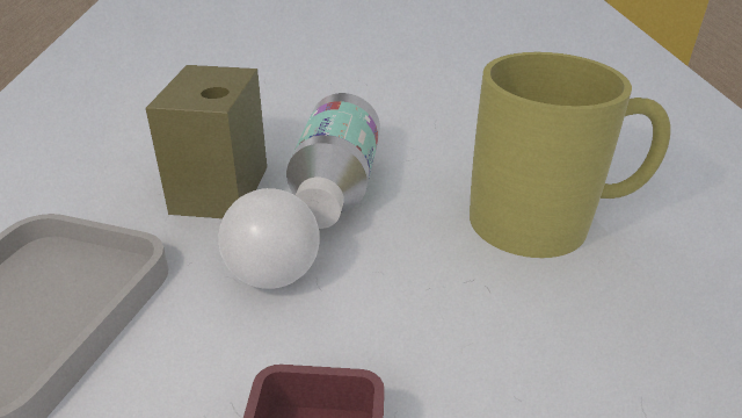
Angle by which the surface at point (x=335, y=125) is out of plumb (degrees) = 85
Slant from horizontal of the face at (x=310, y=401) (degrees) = 90
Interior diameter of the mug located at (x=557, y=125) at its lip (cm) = 7.6
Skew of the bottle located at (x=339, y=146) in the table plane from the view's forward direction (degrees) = 7
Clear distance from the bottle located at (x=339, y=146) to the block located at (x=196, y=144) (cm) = 2.9
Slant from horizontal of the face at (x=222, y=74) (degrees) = 0
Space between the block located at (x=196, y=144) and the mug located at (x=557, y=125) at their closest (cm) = 15.0
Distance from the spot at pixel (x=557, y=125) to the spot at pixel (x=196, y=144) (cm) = 21.5
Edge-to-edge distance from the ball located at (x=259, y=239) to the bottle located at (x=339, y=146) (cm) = 0.6
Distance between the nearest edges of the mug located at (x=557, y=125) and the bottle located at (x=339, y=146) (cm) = 6.8
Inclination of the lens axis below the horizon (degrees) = 35
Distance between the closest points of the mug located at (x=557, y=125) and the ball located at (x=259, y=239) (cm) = 10.5
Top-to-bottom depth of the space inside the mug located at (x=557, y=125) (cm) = 9.7
